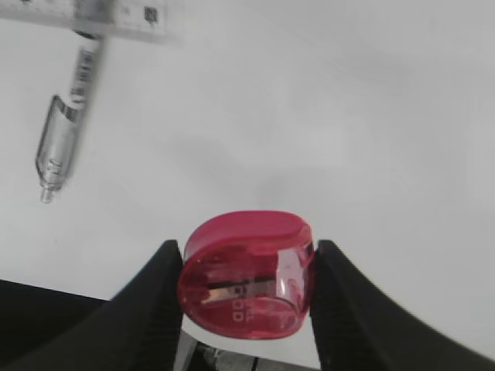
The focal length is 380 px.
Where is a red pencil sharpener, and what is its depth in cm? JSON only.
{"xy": [247, 282], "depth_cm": 10.8}
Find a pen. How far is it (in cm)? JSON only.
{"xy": [68, 124], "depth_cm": 18.0}
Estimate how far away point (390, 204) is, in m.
0.201
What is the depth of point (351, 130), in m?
0.182
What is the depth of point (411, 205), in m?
0.200
